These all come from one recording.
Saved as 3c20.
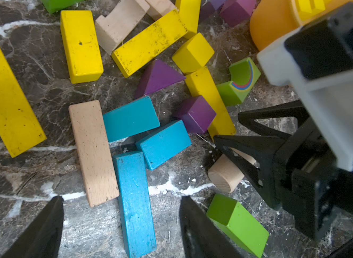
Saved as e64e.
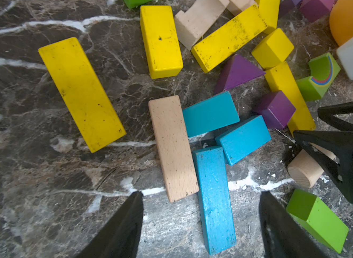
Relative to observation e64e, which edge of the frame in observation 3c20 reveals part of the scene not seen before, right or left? right
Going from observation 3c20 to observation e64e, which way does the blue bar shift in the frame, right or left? right
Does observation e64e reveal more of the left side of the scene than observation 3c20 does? yes
